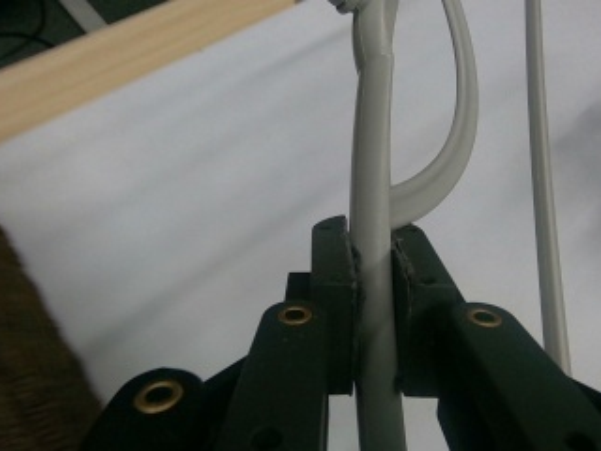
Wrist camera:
Query: What distance separates pixel (581, 138) from the camera? I need it in cm.
Result: Its depth is about 33.7 centimetres.
Query: Is it the case that pixel (94, 305) lies farther from the camera than pixel (98, 117)? Yes or no?
Result: No.
Query: In this picture, how far from the camera is pixel (577, 326)? I need it in cm.
Result: The depth is 26.5 centimetres.
Query: Pixel (68, 363): less than 50 centimetres from camera? Yes or no?
Result: Yes.
Query: Estimate depth: pixel (320, 309). I need it in cm.
Result: About 7.4 centimetres from the camera.
Query: What depth does the camera see pixel (115, 72) at? I need it in cm.
Result: Its depth is about 37.6 centimetres.
